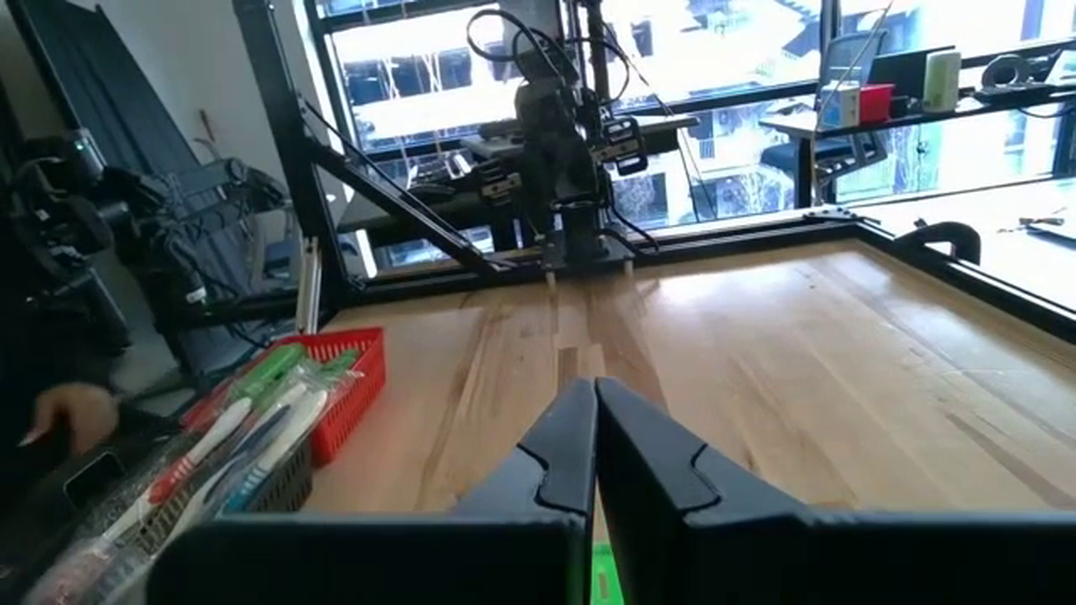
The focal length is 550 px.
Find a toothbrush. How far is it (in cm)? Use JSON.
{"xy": [229, 420], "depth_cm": 37.8}
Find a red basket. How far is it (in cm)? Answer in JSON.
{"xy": [333, 437], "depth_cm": 42.5}
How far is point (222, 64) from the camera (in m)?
3.287
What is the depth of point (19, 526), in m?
0.354
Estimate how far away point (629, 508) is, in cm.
7.8
